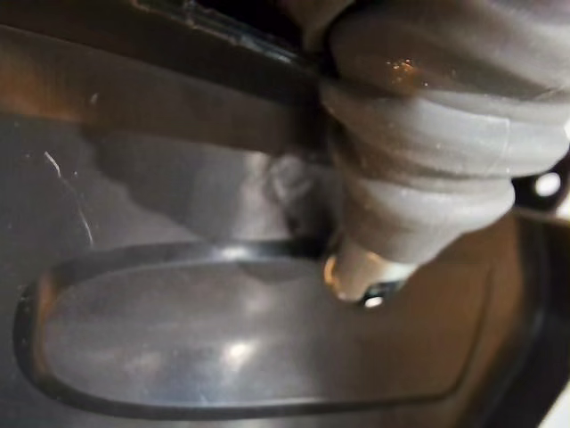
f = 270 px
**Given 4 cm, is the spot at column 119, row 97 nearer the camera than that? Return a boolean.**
False

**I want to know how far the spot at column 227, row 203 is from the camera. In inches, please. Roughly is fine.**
It's roughly 4 in from the lens.

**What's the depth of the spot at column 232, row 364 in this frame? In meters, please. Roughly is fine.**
Close to 0.11 m.

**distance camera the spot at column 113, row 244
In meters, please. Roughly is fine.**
0.09 m.

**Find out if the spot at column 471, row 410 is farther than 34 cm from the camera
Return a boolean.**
False

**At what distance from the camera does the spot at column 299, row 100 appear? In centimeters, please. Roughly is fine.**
Looks like 8 cm.

